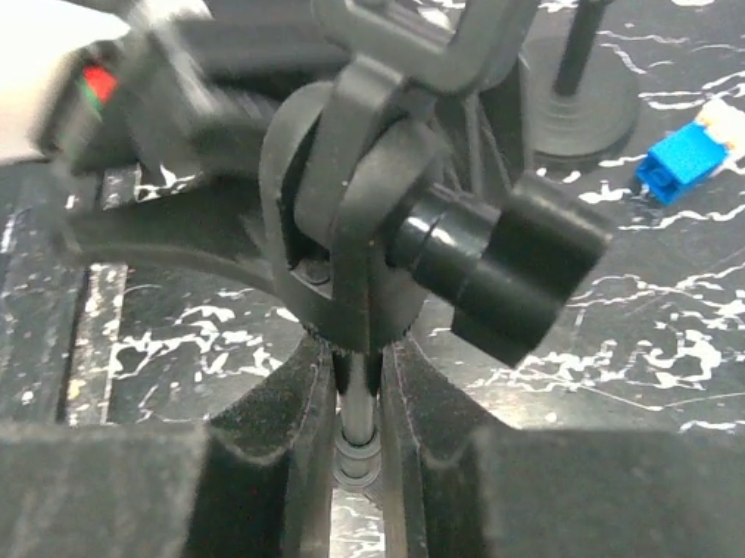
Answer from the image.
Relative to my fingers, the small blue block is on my right.
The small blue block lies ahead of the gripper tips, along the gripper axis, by 202mm.
